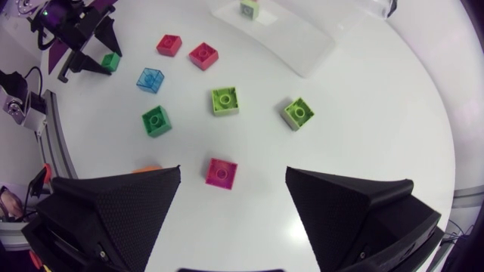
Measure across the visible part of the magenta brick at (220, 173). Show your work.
True span ≈ 3.2 cm
Edges: (217, 186), (224, 160)
Span in pixels = √((224 − 217)² + (186 − 160)²) = 27 px
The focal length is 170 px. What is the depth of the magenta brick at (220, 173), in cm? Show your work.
Depth = focal length × true span ÷ span in pixels = 170 × 3.2 ÷ 27 = 20.1 cm
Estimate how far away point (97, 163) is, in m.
0.217
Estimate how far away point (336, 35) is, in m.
0.275
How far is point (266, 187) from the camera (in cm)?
20.9
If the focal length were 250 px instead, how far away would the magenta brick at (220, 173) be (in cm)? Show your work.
Depth = focal length × true span ÷ span in pixels = 250 × 3.2 ÷ 27 = 29.6 cm
